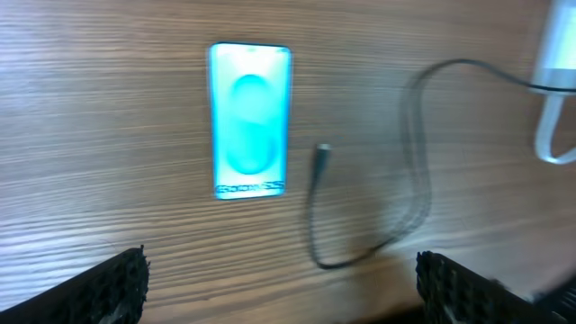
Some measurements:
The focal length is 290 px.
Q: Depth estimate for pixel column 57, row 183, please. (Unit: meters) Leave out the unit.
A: 0.242
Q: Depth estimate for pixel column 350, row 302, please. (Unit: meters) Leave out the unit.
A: 0.398
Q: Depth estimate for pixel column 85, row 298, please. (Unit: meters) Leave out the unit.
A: 0.069
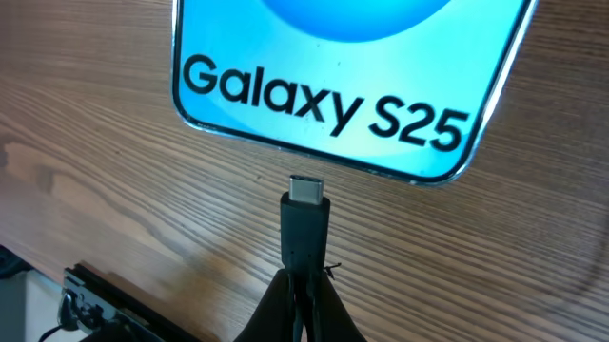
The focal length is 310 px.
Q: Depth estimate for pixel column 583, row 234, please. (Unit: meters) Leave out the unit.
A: 0.194
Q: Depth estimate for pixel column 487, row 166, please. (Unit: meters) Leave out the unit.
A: 0.211
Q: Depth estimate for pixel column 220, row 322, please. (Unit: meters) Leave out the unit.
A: 0.338
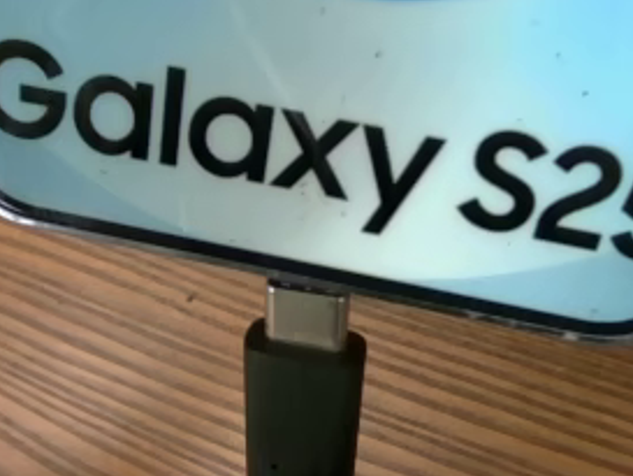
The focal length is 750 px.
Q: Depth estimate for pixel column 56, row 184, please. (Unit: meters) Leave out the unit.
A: 0.065
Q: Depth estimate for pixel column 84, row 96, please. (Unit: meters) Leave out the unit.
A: 0.062
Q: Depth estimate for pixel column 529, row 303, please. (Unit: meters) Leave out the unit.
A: 0.061
